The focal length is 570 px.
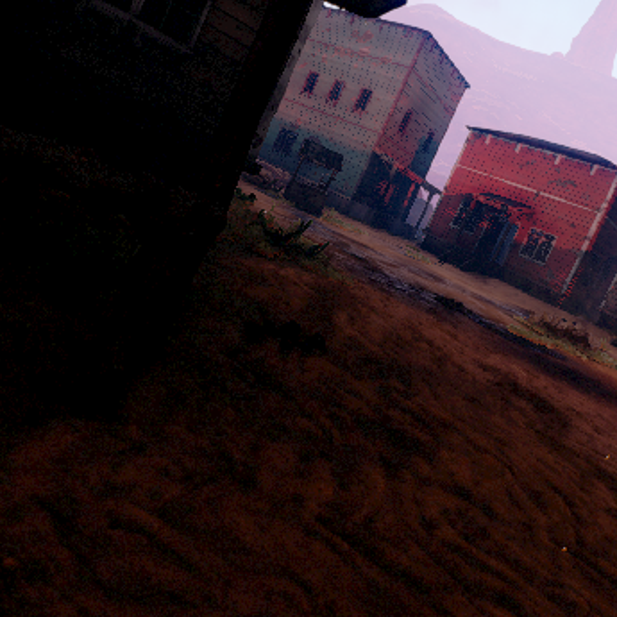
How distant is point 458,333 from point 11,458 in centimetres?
699

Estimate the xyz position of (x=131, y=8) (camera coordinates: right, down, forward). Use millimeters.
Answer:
(-1872, -3187, 5674)

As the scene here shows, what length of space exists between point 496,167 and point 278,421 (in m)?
28.8

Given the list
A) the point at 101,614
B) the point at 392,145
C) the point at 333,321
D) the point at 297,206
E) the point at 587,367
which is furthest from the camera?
the point at 392,145

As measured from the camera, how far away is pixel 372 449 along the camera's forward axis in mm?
3087

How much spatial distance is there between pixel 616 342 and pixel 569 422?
1687 cm

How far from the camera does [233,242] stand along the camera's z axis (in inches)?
287

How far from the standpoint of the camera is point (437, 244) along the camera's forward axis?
30.7 meters

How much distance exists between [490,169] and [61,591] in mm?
30350

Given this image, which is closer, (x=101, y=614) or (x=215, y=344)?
(x=101, y=614)

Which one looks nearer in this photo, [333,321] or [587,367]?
[333,321]

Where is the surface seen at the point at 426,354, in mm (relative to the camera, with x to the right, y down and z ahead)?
(1200, 428, 5891)

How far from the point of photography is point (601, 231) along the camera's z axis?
86.6 feet

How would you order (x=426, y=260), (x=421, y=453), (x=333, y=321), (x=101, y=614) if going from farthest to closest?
(x=426, y=260), (x=333, y=321), (x=421, y=453), (x=101, y=614)

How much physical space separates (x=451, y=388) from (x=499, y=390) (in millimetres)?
987

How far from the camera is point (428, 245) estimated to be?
102 feet

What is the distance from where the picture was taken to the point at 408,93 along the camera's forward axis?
31.3m

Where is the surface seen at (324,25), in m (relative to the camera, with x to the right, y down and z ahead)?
(1.02, -17.52, 33.13)

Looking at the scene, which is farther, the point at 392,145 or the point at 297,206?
the point at 392,145

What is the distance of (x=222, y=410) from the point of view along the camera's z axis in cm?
276

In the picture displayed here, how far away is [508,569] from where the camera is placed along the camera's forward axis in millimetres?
2573

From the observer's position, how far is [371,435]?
3298mm

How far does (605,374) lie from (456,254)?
16280 millimetres
